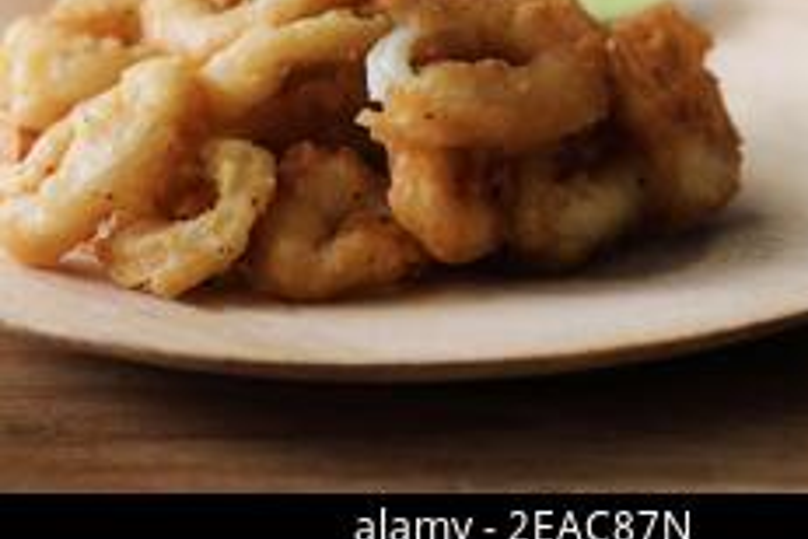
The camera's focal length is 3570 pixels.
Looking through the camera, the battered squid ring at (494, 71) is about 0.76 m away.
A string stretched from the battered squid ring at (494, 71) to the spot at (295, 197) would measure 0.05 m.
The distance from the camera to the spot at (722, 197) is 0.78 m.
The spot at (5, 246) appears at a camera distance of 0.77 m.
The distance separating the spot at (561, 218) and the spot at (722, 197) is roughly 0.04 m.
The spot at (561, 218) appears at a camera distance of 0.77 m.
